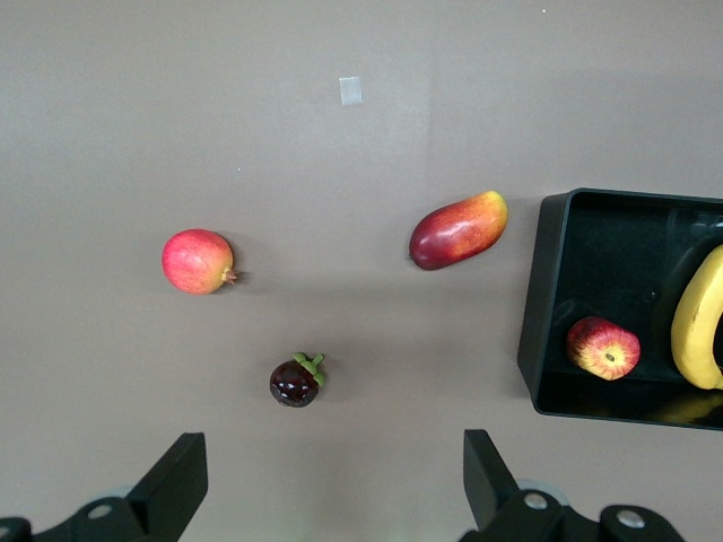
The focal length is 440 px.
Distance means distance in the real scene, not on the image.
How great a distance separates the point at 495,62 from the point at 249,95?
283 mm

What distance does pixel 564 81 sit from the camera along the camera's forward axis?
486 mm

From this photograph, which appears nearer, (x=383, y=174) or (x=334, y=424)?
(x=383, y=174)

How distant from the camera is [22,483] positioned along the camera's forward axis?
2.109 ft

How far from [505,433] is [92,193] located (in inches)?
24.26

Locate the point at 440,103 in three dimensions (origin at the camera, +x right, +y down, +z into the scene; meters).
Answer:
(0.086, -0.197, 0.498)

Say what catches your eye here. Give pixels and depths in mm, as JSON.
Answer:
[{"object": "apple", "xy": [603, 347], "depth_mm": 487}, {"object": "banana", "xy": [700, 322], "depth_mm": 500}]

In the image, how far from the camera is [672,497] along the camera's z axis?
590 millimetres

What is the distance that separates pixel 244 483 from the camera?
0.622 m

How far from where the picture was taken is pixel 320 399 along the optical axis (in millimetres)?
586

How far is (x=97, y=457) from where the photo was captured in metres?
0.626

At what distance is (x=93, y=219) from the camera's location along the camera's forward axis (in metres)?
0.550

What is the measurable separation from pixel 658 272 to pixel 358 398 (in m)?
0.404

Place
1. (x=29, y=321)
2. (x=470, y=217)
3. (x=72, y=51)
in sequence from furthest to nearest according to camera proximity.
(x=29, y=321)
(x=72, y=51)
(x=470, y=217)

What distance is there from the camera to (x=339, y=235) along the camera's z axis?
0.537 m

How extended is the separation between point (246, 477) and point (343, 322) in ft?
0.899

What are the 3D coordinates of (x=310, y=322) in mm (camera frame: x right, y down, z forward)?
(-71, 60, 564)

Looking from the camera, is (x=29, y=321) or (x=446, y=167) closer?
(x=446, y=167)
